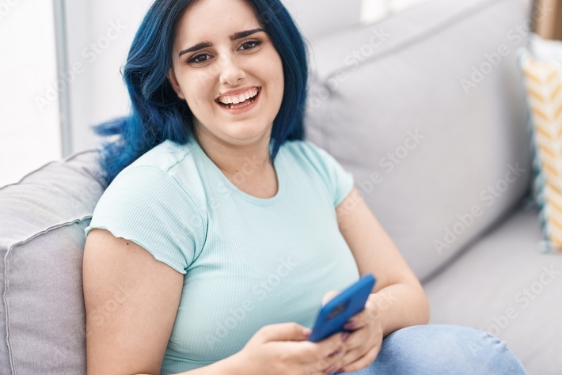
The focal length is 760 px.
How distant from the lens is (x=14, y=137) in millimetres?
1405

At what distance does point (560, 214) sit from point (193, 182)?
959mm

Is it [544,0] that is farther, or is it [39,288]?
[544,0]

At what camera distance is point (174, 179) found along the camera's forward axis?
1.03 m

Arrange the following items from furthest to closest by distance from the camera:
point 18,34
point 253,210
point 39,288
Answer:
point 18,34
point 253,210
point 39,288

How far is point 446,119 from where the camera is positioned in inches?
63.1

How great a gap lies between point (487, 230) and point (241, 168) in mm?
861

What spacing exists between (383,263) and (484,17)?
0.88 meters

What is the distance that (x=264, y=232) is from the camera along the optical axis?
1080 mm

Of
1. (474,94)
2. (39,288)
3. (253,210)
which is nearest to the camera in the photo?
(39,288)

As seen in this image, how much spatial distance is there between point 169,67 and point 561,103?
3.16ft

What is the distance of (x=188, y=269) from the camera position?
40.0 inches

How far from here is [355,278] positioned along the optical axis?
1.18 metres

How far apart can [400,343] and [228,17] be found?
1.66ft

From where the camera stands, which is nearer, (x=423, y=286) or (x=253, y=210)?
(x=253, y=210)

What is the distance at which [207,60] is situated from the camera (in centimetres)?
108

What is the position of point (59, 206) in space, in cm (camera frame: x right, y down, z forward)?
(-30, 3, 102)

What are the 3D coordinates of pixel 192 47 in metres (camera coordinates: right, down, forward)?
(-0.12, -0.19, 1.06)

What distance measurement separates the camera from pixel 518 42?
6.15 ft

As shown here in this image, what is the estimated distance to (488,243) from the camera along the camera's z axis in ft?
5.74

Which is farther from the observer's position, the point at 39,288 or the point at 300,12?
the point at 300,12

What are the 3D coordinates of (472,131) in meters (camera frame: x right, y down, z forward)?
(0.42, -0.12, 1.66)

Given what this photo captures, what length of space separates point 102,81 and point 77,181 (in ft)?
1.59
